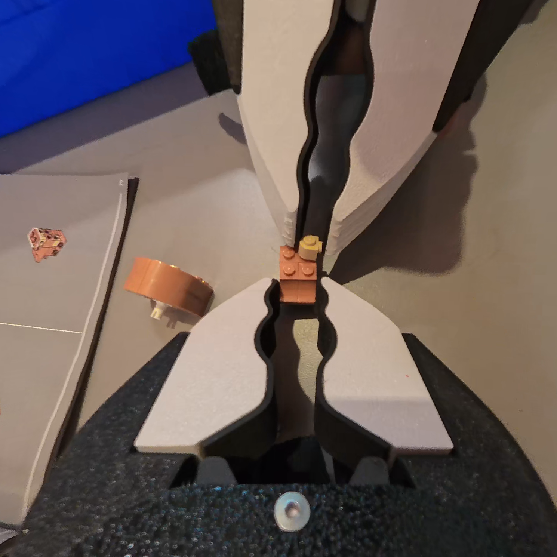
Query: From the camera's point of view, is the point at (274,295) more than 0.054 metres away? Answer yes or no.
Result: yes
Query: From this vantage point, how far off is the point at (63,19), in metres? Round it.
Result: about 0.18 metres
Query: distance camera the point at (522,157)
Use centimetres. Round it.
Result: about 15 centimetres
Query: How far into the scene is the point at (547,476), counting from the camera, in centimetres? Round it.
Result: about 11 centimetres
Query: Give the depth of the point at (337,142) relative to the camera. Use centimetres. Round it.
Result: about 18 centimetres
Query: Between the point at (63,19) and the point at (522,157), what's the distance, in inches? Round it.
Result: about 10 inches
